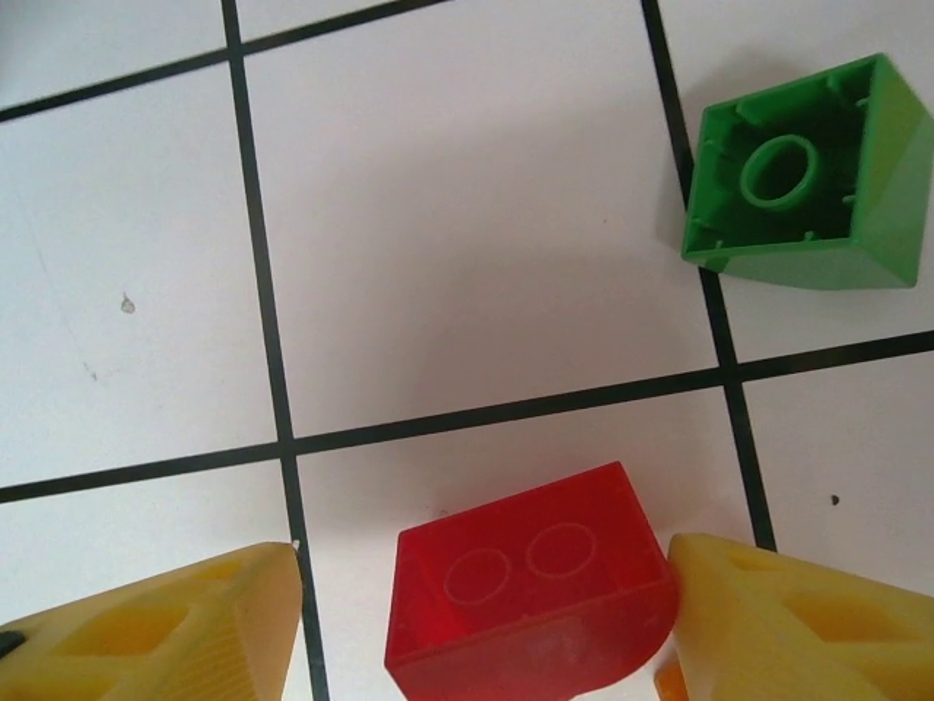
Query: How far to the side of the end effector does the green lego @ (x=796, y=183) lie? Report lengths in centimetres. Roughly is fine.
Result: right by 6
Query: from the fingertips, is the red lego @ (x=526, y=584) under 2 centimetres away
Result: yes
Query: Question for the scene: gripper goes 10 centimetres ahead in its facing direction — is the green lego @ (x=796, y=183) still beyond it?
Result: no
